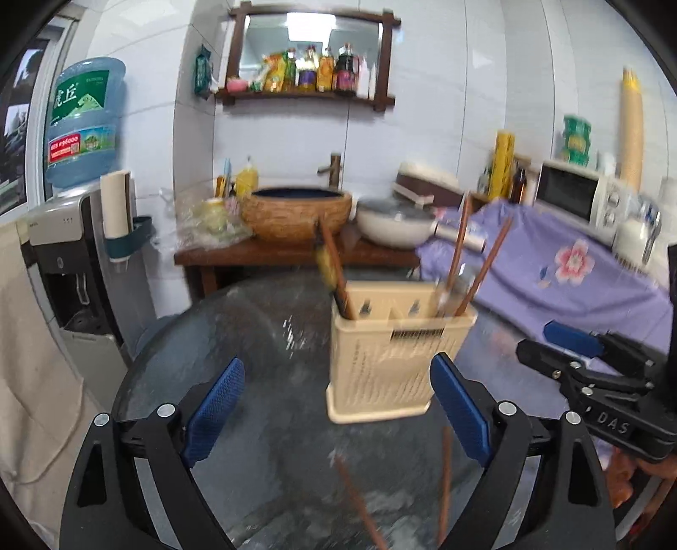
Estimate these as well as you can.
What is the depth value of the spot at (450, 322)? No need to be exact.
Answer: 227 mm
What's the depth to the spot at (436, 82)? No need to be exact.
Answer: 906 mm
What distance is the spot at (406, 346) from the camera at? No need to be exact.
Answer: 233 mm
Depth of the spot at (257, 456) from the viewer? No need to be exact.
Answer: 234 mm
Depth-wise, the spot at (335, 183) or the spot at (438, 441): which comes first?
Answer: The spot at (438, 441)
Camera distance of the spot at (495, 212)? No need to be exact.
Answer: 982 mm
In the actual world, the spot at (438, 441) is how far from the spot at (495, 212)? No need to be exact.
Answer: 1061 mm
